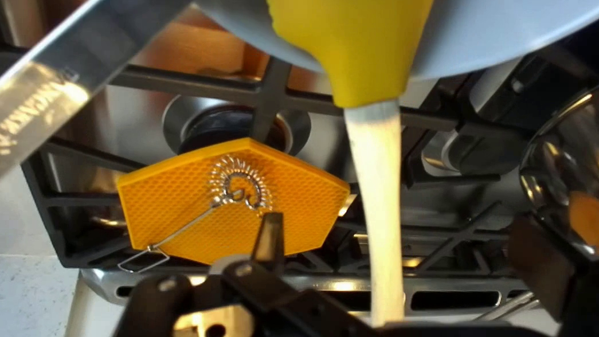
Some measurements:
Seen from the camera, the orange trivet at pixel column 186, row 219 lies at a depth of 33.1 cm.
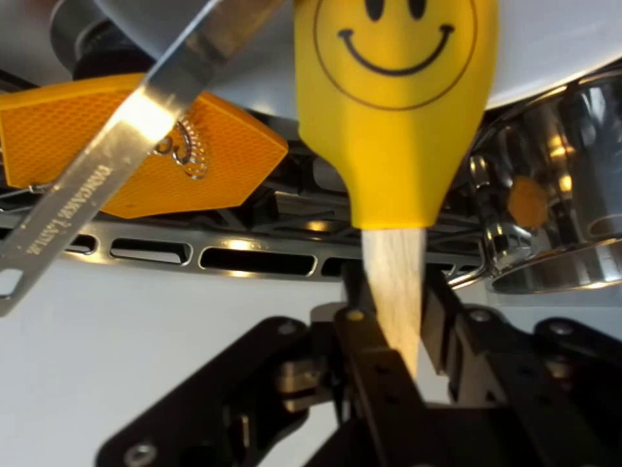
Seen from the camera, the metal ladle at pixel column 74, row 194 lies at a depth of 15.4 cm.
